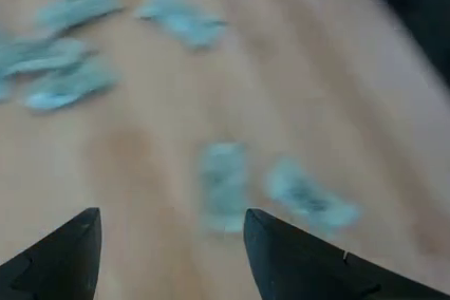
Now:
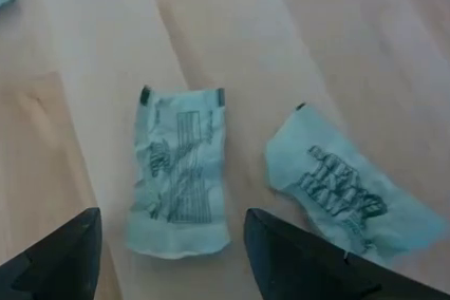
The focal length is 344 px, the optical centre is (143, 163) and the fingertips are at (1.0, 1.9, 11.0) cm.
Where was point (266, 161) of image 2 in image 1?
[267, 183]
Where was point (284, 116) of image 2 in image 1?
[273, 160]
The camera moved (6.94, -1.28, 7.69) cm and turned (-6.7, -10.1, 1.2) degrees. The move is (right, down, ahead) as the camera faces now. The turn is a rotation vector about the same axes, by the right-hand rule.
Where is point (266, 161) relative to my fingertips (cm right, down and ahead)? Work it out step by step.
Same point in image 1: (267, 183)
Lens distortion: small
Corrected for the turn = (267, 183) rotated by (6.7, 10.1, -1.2) degrees = (341, 139)
Parallax in x = 341 - 266 = 75 px
Pixels from centre = 341 - 143 = 198 px
Depth = (focal length × move right - pixels from centre × move ahead) / parallax = (344 × 6.94 - 198 × 7.69) / 75 = (2387.36 - 1522.62) / 75 = 864.74 / 75 = 11.5 cm
Right of the camera = (x - centre x) × depth / focal length = (266 - 143) × 11.5 / 344 = 4.1 cm
Down from the camera = (y - centre y) × depth / focal length = (161 - 163) × 11.5 / 344 = -0.1 cm
From the fingertips = (right, down, depth) - fingertips = (4.1, -0.1, 11.5) - (1.0, 1.9, 11.0) = (3.1, -2.0, 0.5) cm
If I closed now, would that point be between the fingertips? maybe
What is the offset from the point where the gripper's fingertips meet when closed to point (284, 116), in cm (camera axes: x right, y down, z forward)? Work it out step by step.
Same point in image 1: (273, 160)
Lens distortion: small
Corrected for the turn = (273, 160) rotated by (6.7, 10.1, -1.2) degrees = (349, 114)
Parallax in x = 349 - 284 = 65 px
Pixels from centre = 349 - 143 = 206 px
Depth = (focal length × move right - pixels from centre × move ahead) / parallax = (344 × 6.94 - 206 × 7.69) / 65 = (2387.36 - 1584.14) / 65 = 803.22 / 65 = 12.4 cm
Right of the camera = (x - centre x) × depth / focal length = (284 - 143) × 12.4 / 344 = 5.1 cm
Down from the camera = (y - centre y) × depth / focal length = (116 - 163) × 12.4 / 344 = -1.7 cm
From the fingertips = (right, down, depth) - fingertips = (5.1, -1.7, 12.4) - (1.0, 1.9, 11.0) = (4.1, -3.6, 1.4) cm
If I closed now, would that point be between the fingertips? no
